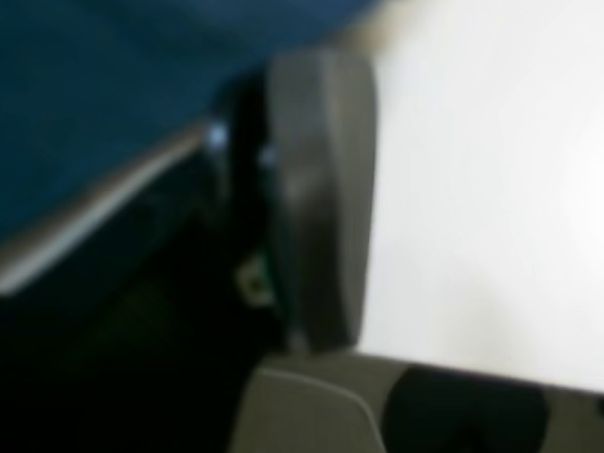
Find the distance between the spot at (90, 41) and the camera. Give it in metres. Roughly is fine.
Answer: 0.16 m.
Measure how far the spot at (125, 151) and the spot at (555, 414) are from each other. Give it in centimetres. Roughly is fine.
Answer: 90 cm.
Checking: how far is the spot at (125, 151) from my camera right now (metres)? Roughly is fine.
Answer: 0.16 m.
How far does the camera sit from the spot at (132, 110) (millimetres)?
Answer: 163 mm.
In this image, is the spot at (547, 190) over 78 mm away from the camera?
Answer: Yes.
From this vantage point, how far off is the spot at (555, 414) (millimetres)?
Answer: 932 mm.
